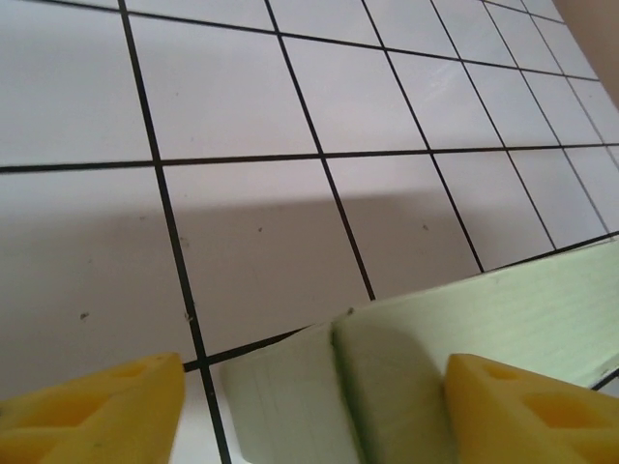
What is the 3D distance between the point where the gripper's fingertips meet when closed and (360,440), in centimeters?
2.0

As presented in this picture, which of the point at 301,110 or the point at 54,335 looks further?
the point at 301,110

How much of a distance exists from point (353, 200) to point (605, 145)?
392 mm

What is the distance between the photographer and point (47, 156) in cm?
17.1

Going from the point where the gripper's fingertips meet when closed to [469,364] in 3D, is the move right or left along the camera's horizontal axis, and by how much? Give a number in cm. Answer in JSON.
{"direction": "right", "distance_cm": 3.4}

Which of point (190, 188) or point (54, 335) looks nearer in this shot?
point (54, 335)

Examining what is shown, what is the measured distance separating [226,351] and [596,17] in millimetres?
701

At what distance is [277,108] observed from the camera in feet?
0.79

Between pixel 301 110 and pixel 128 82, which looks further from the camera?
pixel 301 110

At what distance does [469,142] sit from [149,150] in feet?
0.84

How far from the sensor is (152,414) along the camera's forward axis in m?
0.08

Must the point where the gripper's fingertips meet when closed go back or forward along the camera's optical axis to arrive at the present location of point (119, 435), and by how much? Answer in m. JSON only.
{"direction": "back", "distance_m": 0.028}

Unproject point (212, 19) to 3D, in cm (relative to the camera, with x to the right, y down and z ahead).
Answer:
(-6.2, -13.9, 24.6)

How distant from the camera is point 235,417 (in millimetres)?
163

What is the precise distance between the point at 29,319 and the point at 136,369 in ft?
0.31

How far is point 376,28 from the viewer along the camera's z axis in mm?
326

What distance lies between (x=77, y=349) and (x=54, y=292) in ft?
0.08

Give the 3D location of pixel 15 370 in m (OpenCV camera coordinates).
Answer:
(-0.107, 0.050, 0.139)

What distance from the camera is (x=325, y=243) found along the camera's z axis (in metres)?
0.22

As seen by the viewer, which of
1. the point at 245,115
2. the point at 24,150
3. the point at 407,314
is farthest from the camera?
the point at 245,115

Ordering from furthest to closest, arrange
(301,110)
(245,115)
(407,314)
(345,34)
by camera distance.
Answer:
(345,34)
(301,110)
(245,115)
(407,314)

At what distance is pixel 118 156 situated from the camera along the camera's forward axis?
7.31 inches

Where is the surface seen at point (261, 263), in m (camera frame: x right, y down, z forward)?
(-0.024, 0.015, 0.198)

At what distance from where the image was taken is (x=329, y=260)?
0.710 feet

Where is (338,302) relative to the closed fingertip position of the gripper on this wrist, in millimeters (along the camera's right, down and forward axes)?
(16, 3, 115)

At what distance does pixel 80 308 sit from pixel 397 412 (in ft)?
0.44

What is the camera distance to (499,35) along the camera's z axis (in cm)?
43.1
